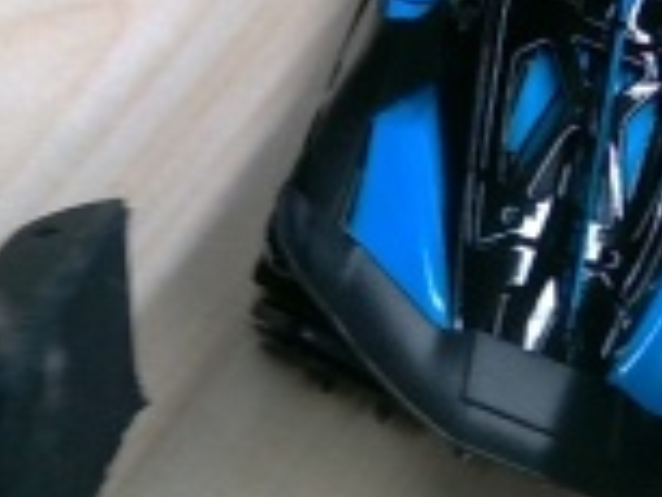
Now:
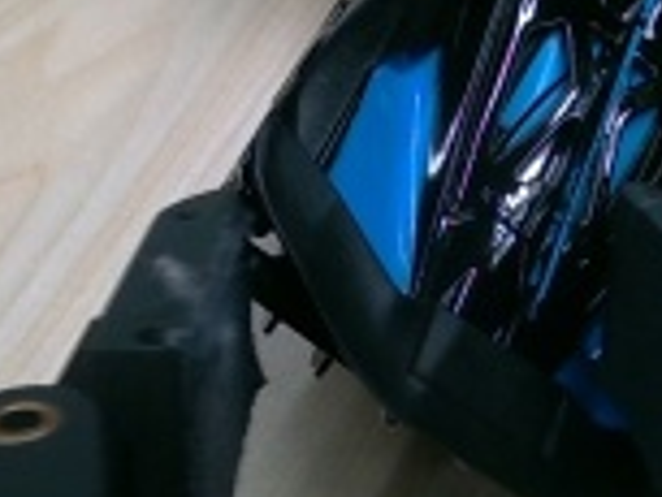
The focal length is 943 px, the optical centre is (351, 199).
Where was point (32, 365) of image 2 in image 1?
hidden
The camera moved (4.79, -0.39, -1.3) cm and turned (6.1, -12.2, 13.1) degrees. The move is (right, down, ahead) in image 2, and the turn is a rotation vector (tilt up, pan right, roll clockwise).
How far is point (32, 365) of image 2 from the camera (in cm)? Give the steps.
Same point in image 1: hidden, so can't triangulate
Depth ≈ 14.6 cm
